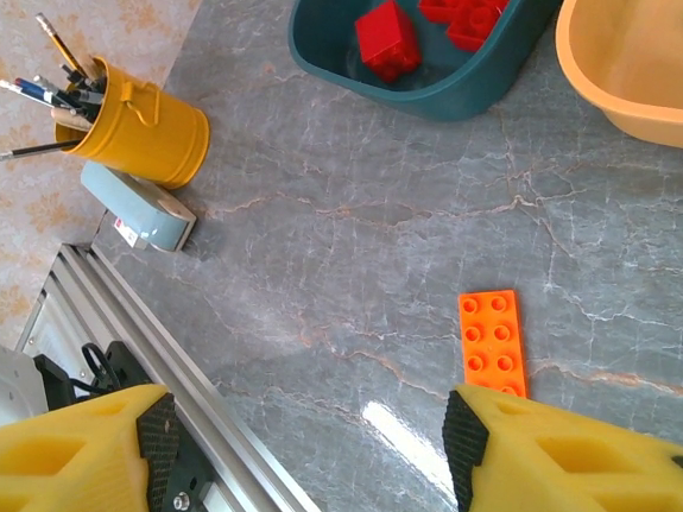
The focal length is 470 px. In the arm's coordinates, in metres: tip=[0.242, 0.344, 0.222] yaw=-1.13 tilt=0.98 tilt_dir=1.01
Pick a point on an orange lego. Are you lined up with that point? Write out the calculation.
Orange lego: pixel (493, 340)
Spot straight below the gripper: (549, 391)
Gap right in the picture ~ -0.023 m
Gap up in the picture ~ 0.027 m
Picture right, in the arm's axes = (cos(yaw), sin(yaw)) = (cos(-1.13), sin(-1.13)) = (0.427, -0.904)
Picture up, in the arm's axes = (-sin(yaw), cos(yaw)) = (0.904, 0.427)
Move = gap right * picture right + gap up * picture up = -0.023 * (0.427, -0.904) + 0.027 * (0.904, 0.427) = (0.015, 0.032) m
Target = tip + move = (0.242, 0.344) + (0.015, 0.032) = (0.257, 0.376) m
Length of the move = sqrt(0.015**2 + 0.032**2) = 0.035 m
Lined up (within 0.02 m)? 0.035 >= 0.02, so no
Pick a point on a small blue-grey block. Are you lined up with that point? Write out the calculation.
Small blue-grey block: pixel (137, 206)
Spot straight below the gripper: (549, 391)
Gap right in the picture ~ -0.320 m
Gap up in the picture ~ 0.164 m
Picture right, in the arm's axes = (cos(yaw), sin(yaw)) = (cos(-1.13), sin(-1.13)) = (0.427, -0.904)
Picture up, in the arm's axes = (-sin(yaw), cos(yaw)) = (0.904, 0.427)
Move = gap right * picture right + gap up * picture up = -0.320 * (0.427, -0.904) + 0.164 * (0.904, 0.427) = (0.012, 0.359) m
Target = tip + move = (0.242, 0.344) + (0.012, 0.359) = (0.254, 0.703) m
Length of the move = sqrt(0.012**2 + 0.359**2) = 0.359 m
Lined up (within 0.02 m)? 0.359 >= 0.02, so no
